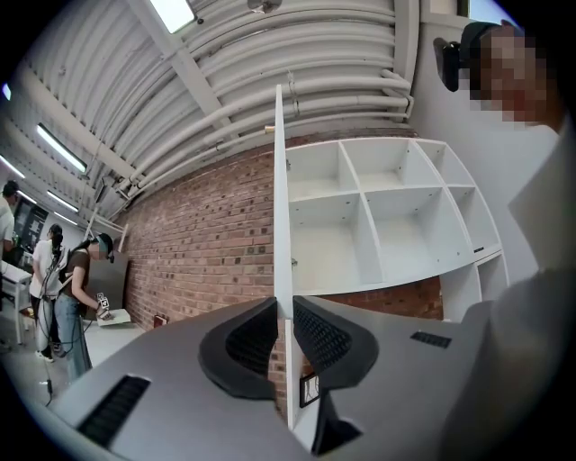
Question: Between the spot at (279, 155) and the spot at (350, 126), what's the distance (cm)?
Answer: That's roughly 140.2 cm.

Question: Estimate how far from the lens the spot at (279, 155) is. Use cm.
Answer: It's 17.2 cm away.

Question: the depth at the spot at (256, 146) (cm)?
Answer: 124.2 cm, roughly.

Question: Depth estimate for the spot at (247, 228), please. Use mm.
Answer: I'd say 871 mm.

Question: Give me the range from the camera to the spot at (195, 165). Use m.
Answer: 1.371 m from the camera.

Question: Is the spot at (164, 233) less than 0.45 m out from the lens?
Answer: No.

